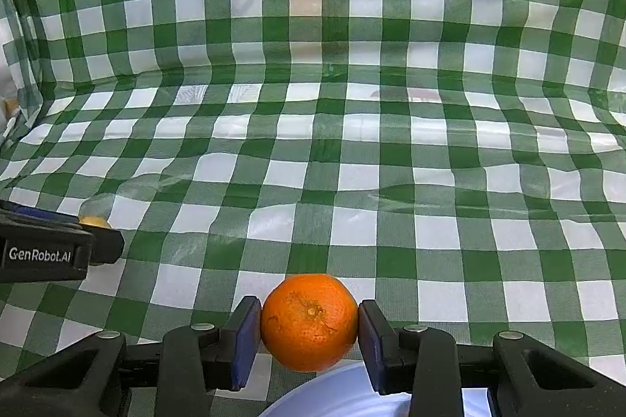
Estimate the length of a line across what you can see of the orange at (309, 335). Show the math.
Actual span ≈ 3.3 cm
Edges: (309, 274), (309, 372)
Apparent span = 372 - 274 = 98 px
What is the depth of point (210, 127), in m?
0.397
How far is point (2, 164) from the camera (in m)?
0.389
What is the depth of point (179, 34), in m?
0.424
